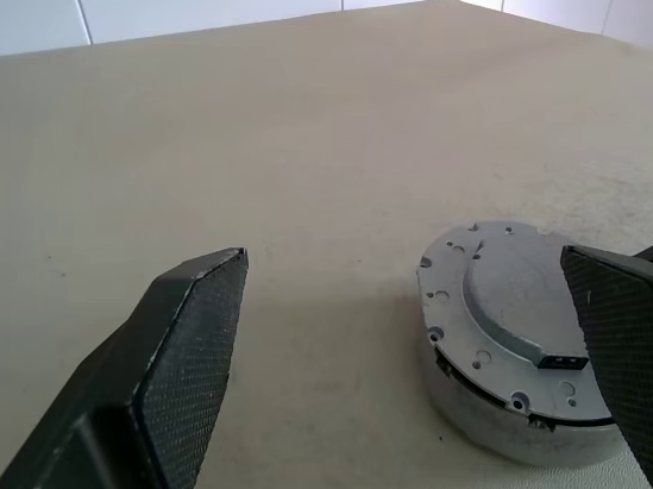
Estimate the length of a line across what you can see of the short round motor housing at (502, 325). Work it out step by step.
Actual span: about 9.7 cm
Edge pixels: (476, 224), (538, 464)
Span in the image = sqrt((538 - 476)^2 + (464 - 224)^2) = 248 px
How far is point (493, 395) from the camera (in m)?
0.149
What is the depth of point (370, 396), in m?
0.182
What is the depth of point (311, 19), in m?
0.729
